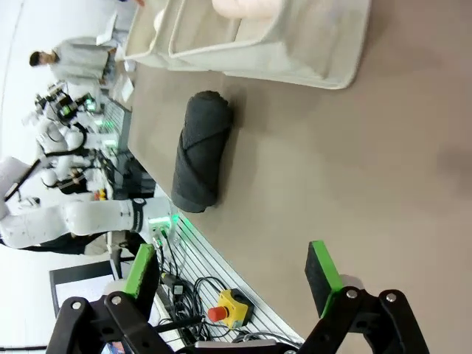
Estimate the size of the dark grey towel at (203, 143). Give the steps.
Actual size ~ 20.9 cm
Opposite edges: (190, 212), (213, 92)
Size in pixels = sqrt((213 - 190)**2 + (212 - 92)**2) = 122 px
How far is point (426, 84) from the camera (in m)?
0.20
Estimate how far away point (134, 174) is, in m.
2.11
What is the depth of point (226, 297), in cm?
62.8
